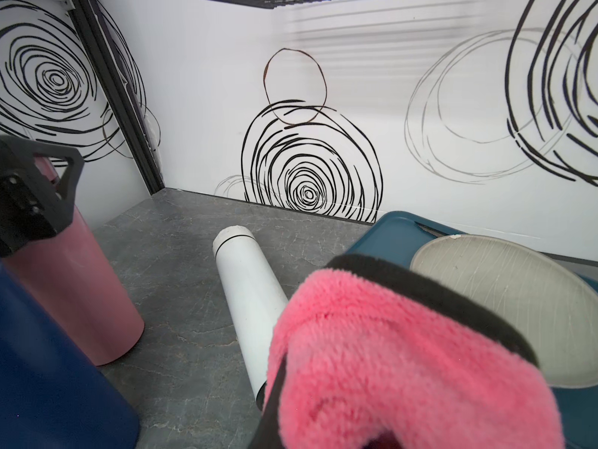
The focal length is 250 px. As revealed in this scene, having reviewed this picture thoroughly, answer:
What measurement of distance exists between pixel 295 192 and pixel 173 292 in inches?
11.45

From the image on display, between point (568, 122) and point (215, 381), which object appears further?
point (568, 122)

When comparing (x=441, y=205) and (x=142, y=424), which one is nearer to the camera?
(x=142, y=424)

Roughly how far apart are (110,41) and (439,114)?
0.664m

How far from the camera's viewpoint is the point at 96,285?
0.263 metres

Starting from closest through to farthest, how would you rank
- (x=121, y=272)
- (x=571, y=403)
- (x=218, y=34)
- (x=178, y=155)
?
1. (x=571, y=403)
2. (x=121, y=272)
3. (x=218, y=34)
4. (x=178, y=155)

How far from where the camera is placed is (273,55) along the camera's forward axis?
42.9 centimetres

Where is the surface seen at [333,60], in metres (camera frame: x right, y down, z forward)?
(0.056, -0.242, 0.394)

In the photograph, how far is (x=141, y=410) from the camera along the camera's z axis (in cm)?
25.8

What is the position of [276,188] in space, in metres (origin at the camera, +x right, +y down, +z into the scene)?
(-0.049, -0.075, 0.562)

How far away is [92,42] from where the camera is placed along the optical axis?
0.519m

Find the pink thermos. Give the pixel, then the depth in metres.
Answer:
(72, 279), 0.243 metres

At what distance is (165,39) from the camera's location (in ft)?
1.641

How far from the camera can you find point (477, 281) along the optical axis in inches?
12.57

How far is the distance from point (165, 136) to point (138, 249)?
0.297 meters

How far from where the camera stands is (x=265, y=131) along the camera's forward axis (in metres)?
0.509

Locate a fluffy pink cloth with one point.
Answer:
(407, 369)

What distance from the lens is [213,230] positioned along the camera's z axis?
0.490 m

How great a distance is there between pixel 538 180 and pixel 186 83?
647 millimetres
